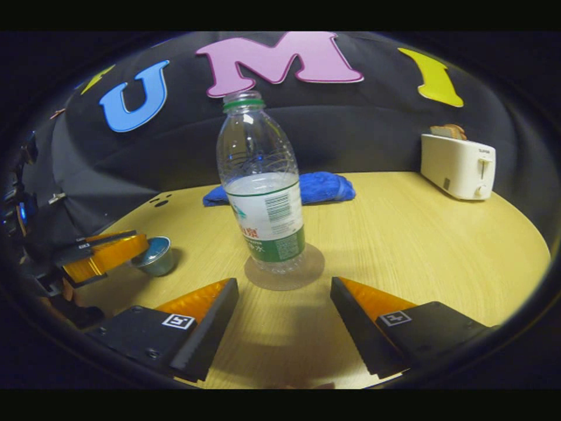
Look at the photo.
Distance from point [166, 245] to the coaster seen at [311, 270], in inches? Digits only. 7.8
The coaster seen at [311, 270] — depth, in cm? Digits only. 18.9
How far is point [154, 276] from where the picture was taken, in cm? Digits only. 19.6
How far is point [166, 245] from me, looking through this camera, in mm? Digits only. 205
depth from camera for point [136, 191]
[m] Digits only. 0.534
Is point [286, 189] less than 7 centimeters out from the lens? no
